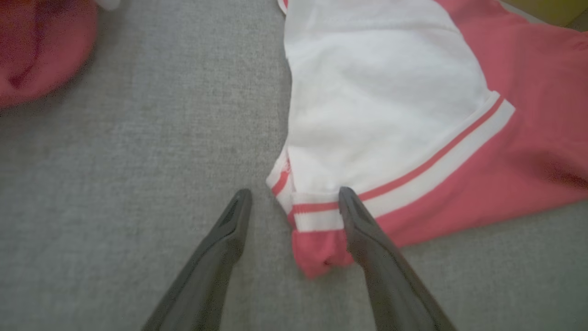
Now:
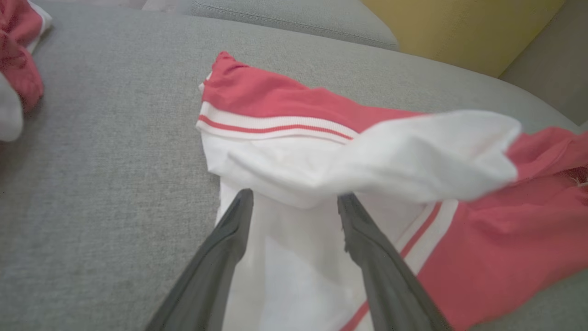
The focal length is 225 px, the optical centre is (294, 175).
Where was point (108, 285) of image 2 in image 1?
[215, 148]
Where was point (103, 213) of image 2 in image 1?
[201, 89]
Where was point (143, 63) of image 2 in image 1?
out of view
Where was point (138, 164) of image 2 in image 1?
[226, 51]
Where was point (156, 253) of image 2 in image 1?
[252, 128]
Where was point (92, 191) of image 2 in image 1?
[188, 69]
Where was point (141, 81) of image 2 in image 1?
out of view
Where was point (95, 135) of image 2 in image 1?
[180, 20]
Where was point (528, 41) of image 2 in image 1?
out of view
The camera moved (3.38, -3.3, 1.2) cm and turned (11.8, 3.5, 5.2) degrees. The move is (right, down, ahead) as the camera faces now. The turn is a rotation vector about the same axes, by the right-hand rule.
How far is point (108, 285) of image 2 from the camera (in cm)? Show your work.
Match in image 1: (215, 148)
Lens distortion: too large to triangulate
Estimated depth ≈ 8.8 cm
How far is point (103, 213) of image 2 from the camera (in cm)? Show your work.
Match in image 1: (201, 89)
Lens distortion: small
Without the rotation = (201, 89) rotated by (-11.8, -3.5, -5.2) degrees = (185, 146)
Shift in x = 185 - 103 = 82 px
Pixels from centre = 185 - 294 = -109 px
Depth = (focal length × move right - pixels from centre × move ahead) / shift = (225 × 3.38 - (-109) × 1.2) / 82 = (760.5 - (-130.8)) / 82 = 891.3 / 82 = 10.9 cm
